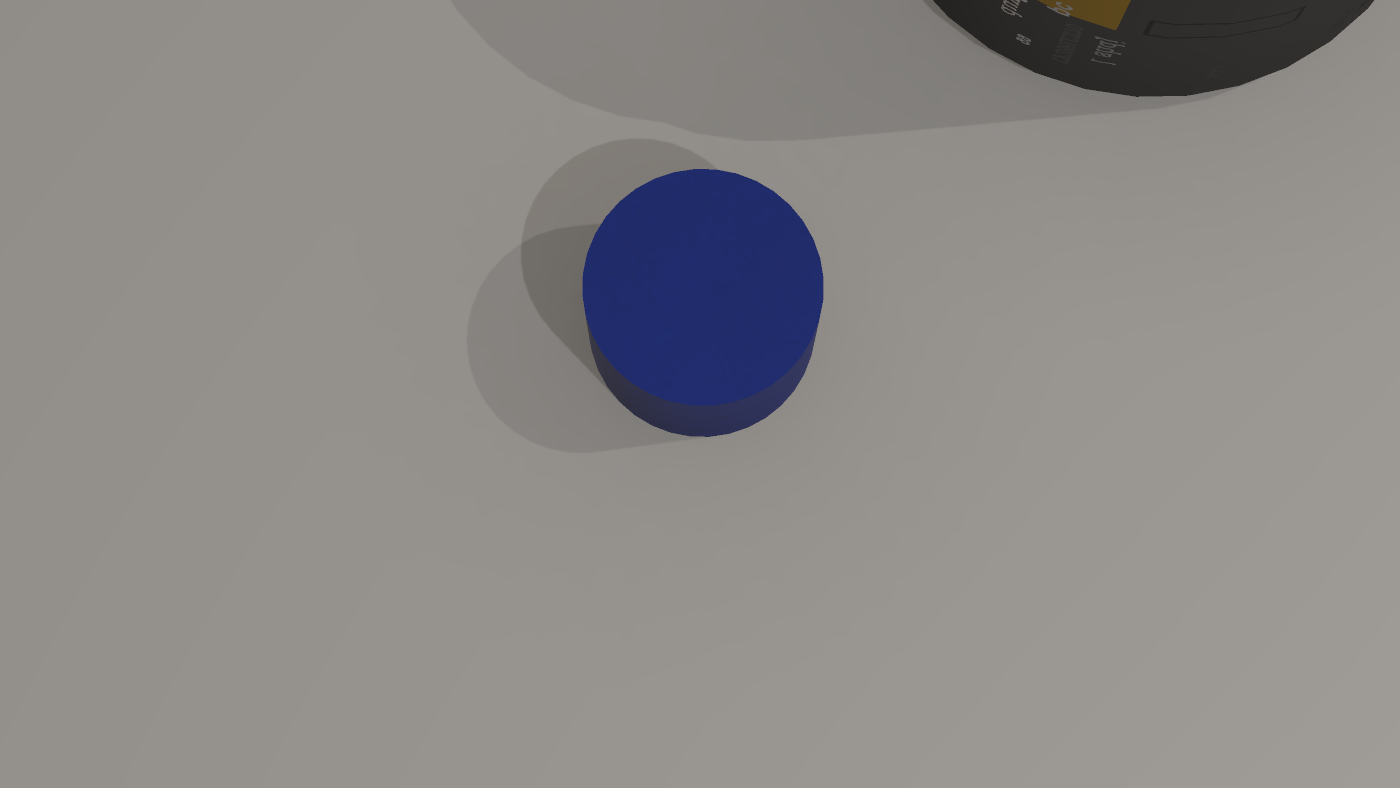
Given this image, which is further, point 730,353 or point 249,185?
point 249,185

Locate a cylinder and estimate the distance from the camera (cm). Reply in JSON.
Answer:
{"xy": [702, 301], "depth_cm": 42.0}

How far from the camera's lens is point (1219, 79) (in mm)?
442

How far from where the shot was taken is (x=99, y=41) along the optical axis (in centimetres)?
45.5

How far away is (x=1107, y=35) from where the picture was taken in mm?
421

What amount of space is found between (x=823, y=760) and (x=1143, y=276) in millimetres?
84

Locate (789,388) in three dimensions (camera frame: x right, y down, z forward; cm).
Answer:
(1.3, -0.1, 43.8)

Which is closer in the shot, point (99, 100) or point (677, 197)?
point (677, 197)

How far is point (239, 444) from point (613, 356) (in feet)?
0.202

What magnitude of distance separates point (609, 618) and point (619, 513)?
15mm

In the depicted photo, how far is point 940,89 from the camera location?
45.4 cm

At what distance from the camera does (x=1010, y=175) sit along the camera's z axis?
452 millimetres

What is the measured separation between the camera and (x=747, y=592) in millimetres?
442

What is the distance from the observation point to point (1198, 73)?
0.436m

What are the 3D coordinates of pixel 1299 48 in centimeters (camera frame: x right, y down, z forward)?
(8.5, -4.9, 43.8)

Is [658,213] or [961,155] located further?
[961,155]

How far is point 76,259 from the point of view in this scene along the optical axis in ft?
1.474
